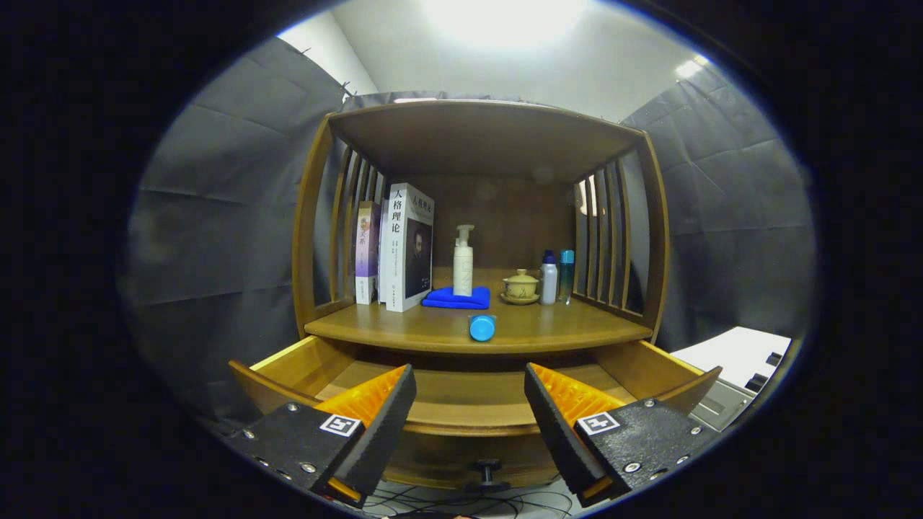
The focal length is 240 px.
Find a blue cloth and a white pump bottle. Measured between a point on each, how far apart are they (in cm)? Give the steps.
Blue cloth: at (440, 298), depth ≈ 48.4 cm
White pump bottle: at (463, 260), depth ≈ 52.6 cm
Difference across the image ≈ 10.1 cm
Depth difference = 52.6 − 48.4 = 4.2 cm
Total distance = √(difference across the image² + depth difference²) = √(10.1² + 4.2²) = 10.9 cm
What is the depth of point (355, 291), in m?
0.450
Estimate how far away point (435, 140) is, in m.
0.403
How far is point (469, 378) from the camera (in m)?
0.365
